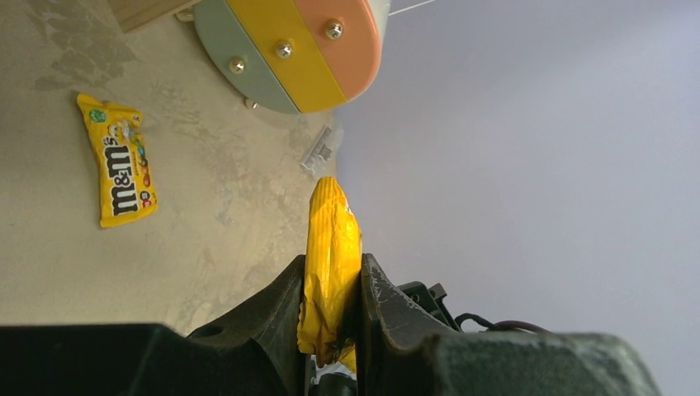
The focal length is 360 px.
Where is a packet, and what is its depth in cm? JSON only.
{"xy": [112, 120], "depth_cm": 36.5}
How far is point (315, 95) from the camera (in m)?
0.512
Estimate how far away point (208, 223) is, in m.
0.485
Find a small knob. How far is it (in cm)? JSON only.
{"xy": [333, 26], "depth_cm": 41.5}
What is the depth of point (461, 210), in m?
0.732
